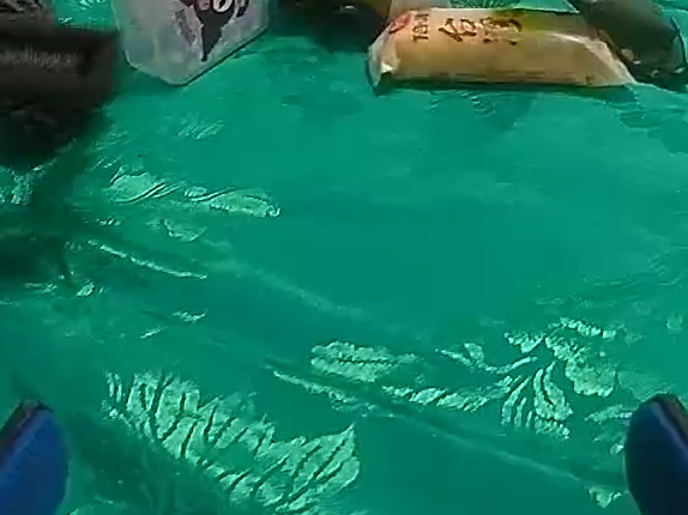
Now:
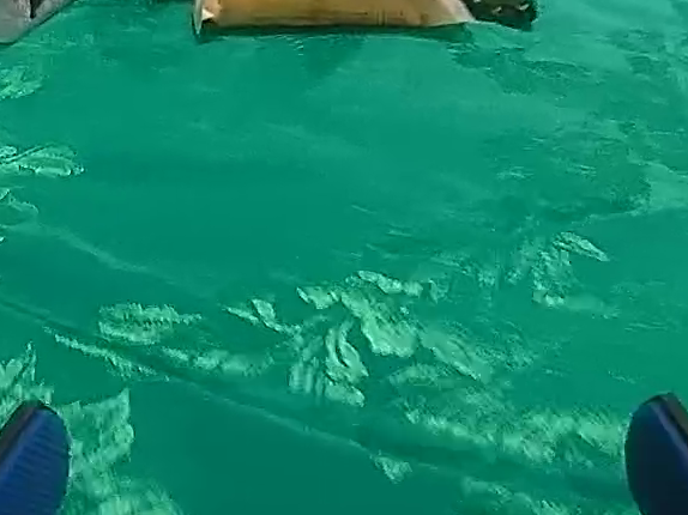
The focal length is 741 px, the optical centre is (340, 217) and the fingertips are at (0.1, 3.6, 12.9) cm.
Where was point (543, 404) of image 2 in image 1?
out of view
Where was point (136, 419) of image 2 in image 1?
[362, 452]
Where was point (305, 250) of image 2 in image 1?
[509, 297]
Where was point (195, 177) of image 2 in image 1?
[393, 224]
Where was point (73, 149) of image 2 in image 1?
[266, 191]
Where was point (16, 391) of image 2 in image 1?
[236, 424]
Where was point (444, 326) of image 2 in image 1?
[638, 369]
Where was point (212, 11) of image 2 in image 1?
[391, 64]
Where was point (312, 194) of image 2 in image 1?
[507, 244]
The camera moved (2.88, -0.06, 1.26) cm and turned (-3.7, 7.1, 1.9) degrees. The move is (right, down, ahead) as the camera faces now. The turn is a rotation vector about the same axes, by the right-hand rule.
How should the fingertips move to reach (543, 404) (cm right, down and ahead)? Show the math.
Match in image 1: out of view, so can't triangulate
Estimated depth ≈ 14.5 cm
Right of the camera ≈ 4.2 cm
Down from the camera ≈ 3.8 cm
From the fingertips = (right, down, depth) − fingertips = (4.2, 3.8, 14.5) − (0.1, 3.6, 12.9) = (4.1, 0.2, 1.6) cm
Between the fingers? maybe
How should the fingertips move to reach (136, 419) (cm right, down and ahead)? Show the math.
Match in image 1: (362, 452)
Lens distortion: too large to triangulate
Estimated depth ≈ 14.6 cm
Right of the camera ≈ -4.3 cm
Down from the camera ≈ 4.2 cm
From the fingertips = (right, down, depth) − fingertips = (-4.3, 4.2, 14.6) − (0.1, 3.6, 12.9) = (-4.4, 0.6, 1.7) cm
Between the fingers? maybe
